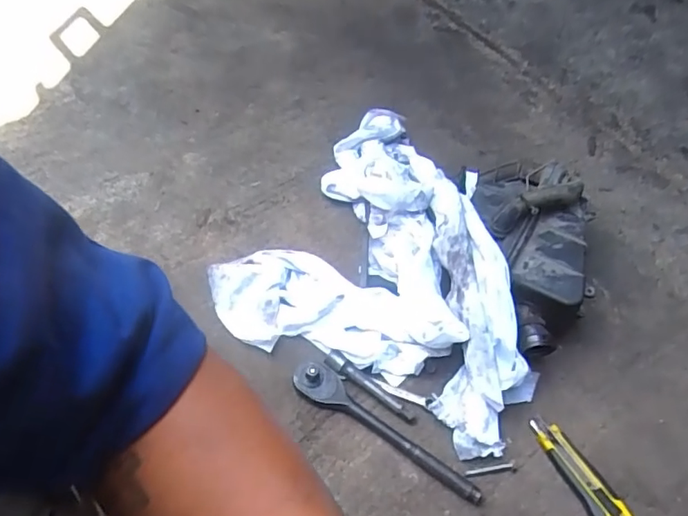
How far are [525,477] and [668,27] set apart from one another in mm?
966

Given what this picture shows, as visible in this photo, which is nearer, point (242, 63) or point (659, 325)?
point (659, 325)

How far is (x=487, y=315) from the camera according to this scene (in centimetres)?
62.6

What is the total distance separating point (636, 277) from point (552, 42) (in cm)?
53.5

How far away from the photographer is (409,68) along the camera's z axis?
3.342 feet

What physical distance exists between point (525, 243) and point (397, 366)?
22.1 centimetres

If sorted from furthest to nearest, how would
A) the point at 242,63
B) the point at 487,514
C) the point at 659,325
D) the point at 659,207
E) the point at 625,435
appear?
the point at 242,63 → the point at 659,207 → the point at 659,325 → the point at 625,435 → the point at 487,514

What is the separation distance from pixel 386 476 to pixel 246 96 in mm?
666

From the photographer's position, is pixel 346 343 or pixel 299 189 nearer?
pixel 346 343

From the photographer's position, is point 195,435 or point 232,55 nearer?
point 195,435

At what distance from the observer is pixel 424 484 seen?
0.593m

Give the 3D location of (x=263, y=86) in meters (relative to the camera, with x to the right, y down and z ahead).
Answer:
(-0.143, -0.304, 0.970)

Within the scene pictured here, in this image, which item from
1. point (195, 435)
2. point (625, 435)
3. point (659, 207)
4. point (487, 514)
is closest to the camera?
point (195, 435)

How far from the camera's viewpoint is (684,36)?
1063 mm

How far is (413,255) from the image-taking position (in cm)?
71.7

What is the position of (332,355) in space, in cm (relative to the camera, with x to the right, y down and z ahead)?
(-1.4, 11.7, 64.8)

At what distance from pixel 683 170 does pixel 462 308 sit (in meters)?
0.531

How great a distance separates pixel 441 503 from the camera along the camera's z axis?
0.582m

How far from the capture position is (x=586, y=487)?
58.9cm

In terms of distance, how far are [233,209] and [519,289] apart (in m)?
0.413

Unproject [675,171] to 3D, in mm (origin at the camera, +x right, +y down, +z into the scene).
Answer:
(549, -144, 879)

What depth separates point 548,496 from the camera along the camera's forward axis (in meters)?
0.593

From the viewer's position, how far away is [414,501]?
0.584m
